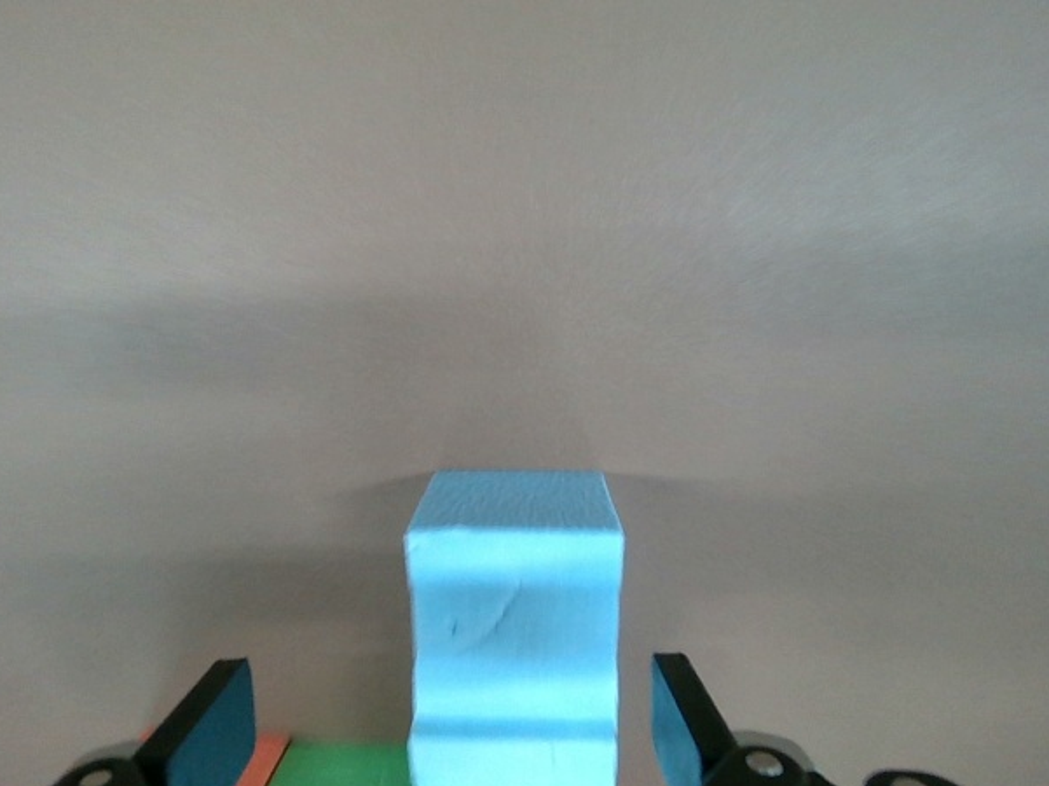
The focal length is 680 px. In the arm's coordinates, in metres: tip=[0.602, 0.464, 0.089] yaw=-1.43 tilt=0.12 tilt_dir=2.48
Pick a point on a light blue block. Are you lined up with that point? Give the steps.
Light blue block: pixel (515, 655)
Spot straight below the gripper: (465, 620)
Error right in the picture ≈ 0.014 m
Error up in the picture ≈ -0.011 m
Picture right, in the arm's axes = (cos(yaw), sin(yaw)) = (cos(-1.43), sin(-1.43)) = (0.140, -0.990)
Picture up, in the arm's axes = (-sin(yaw), cos(yaw)) = (0.990, 0.140)
Move = error right * picture right + error up * picture up = 0.014 * (0.140, -0.990) + (-0.011) * (0.990, 0.140) = (-0.009, -0.015) m
New position = tip + move = (0.602, 0.464) + (-0.009, -0.015) = (0.593, 0.449) m
Length of the move = sqrt((-0.009)^2 + (-0.015)^2) = 0.017 m
Lined up (within 0.02 m)? 0.017 < 0.02, so yes
